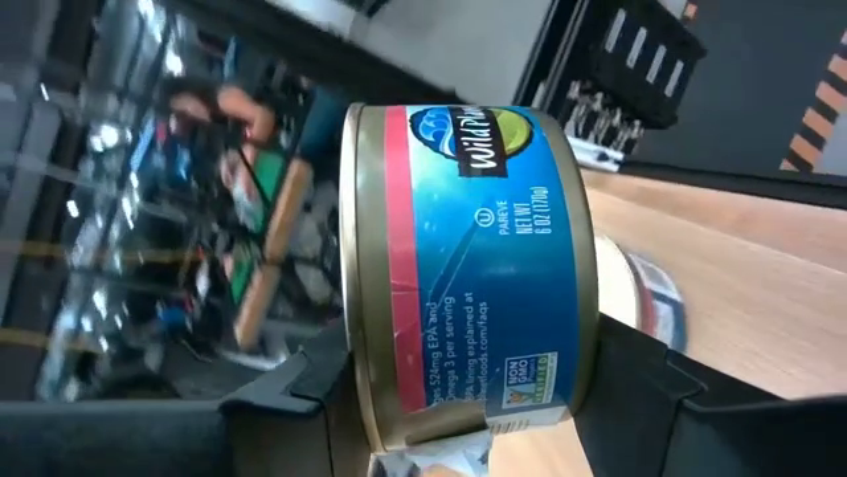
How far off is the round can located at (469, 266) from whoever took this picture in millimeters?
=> around 75 millimetres
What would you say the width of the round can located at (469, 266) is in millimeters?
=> around 46 millimetres
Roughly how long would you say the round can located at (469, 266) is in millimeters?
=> around 67 millimetres
